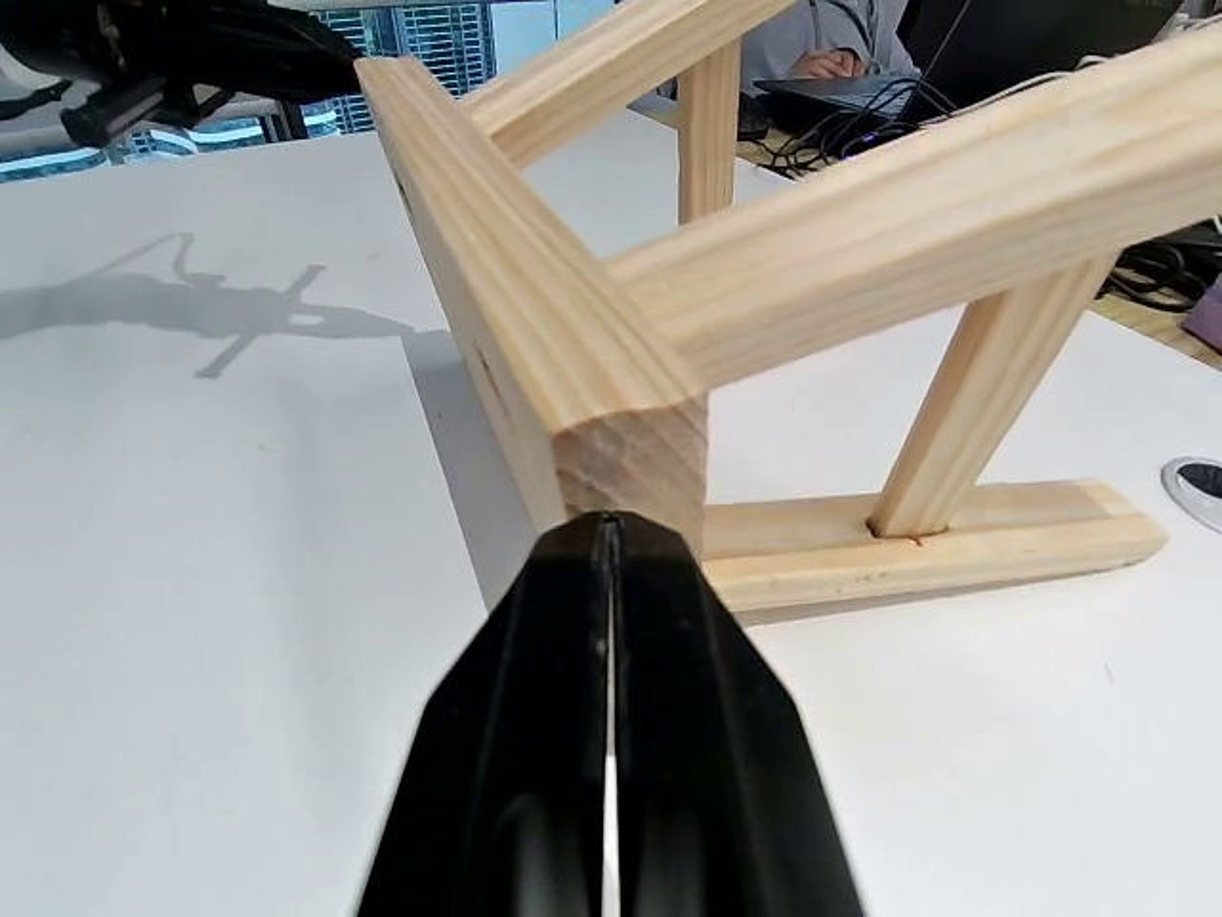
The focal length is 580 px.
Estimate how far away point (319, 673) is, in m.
0.206
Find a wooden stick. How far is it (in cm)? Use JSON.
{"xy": [1012, 335], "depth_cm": 14.7}
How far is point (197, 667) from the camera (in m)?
0.207
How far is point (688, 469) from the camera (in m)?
0.105
